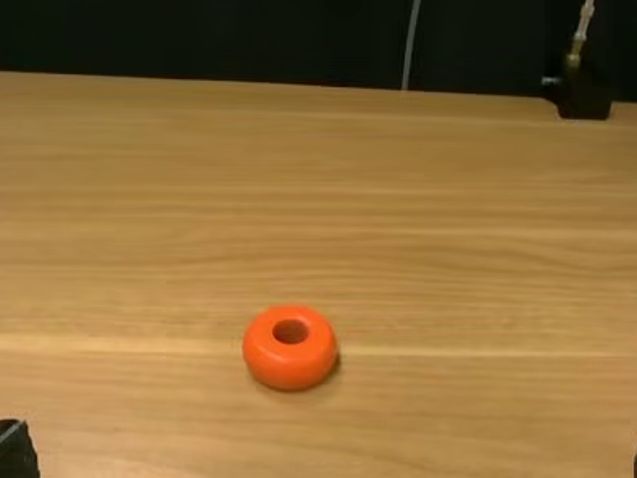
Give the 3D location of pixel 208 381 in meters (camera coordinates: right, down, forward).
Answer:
(-0.050, 0.065, 0.290)

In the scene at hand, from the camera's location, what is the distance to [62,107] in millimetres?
529

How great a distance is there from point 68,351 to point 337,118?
318mm

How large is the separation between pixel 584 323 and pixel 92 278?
268mm

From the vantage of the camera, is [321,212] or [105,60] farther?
[105,60]

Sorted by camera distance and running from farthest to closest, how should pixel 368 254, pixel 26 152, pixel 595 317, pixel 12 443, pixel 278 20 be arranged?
pixel 278 20
pixel 26 152
pixel 368 254
pixel 595 317
pixel 12 443

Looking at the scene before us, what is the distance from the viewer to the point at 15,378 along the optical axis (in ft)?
0.93

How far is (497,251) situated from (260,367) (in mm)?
181

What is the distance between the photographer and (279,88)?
1.954 ft

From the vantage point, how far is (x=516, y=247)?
39.6cm

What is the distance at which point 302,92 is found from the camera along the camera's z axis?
58.7 centimetres

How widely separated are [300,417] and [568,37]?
492mm

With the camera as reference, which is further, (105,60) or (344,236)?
(105,60)

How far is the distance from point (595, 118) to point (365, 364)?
0.40m

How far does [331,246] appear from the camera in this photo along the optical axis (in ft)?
1.26

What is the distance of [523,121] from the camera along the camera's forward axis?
564mm

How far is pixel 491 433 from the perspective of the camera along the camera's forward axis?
27.5 centimetres

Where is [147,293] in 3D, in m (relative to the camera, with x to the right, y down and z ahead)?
(-0.091, 0.029, 0.339)

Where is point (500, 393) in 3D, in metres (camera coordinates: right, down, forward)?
(0.085, 0.072, 0.295)

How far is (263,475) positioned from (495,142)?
1.196ft

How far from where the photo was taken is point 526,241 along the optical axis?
1.318 feet

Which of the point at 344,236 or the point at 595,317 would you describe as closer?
the point at 595,317

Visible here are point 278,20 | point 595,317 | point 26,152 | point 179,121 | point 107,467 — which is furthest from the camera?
point 278,20
